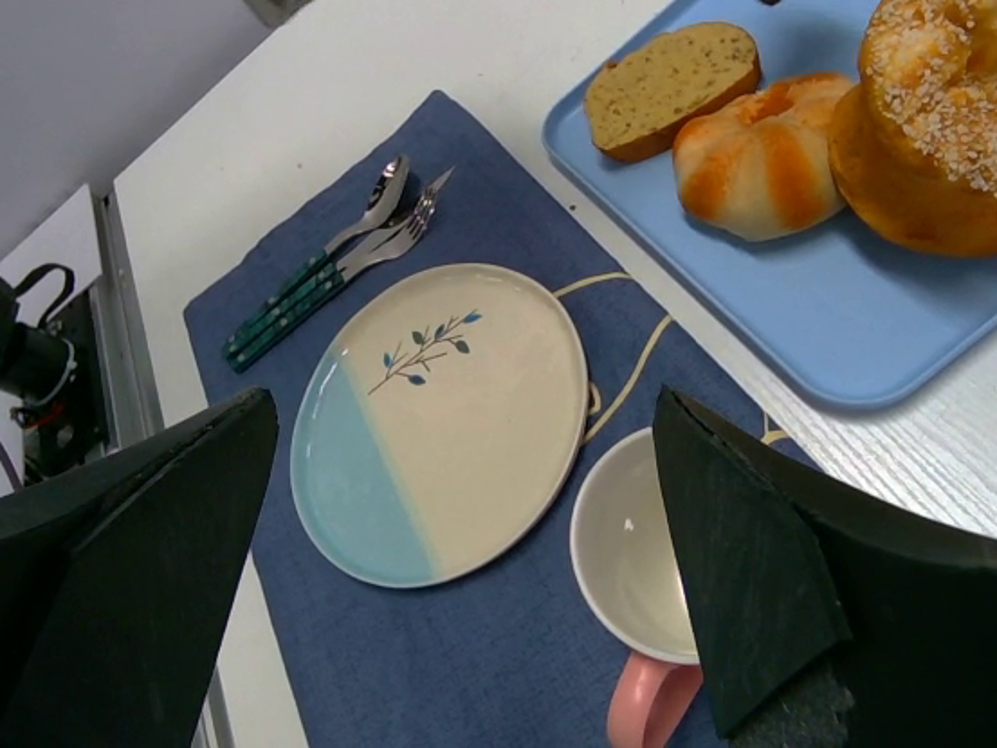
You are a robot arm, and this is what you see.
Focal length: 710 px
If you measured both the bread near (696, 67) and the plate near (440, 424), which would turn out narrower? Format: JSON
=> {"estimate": "bread"}
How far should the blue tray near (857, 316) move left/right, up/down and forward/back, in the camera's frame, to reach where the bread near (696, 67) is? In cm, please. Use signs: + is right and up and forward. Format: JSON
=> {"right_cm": -5.2, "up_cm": 15.8, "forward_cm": 9.5}
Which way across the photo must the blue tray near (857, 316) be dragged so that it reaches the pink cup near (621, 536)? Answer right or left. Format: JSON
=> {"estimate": "left"}
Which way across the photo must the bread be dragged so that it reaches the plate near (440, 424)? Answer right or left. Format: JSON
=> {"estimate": "left"}
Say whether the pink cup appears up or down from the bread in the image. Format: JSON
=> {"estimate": "down"}
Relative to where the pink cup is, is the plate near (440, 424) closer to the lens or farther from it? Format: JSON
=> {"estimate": "farther"}
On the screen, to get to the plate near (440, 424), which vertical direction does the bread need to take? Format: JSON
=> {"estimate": "down"}
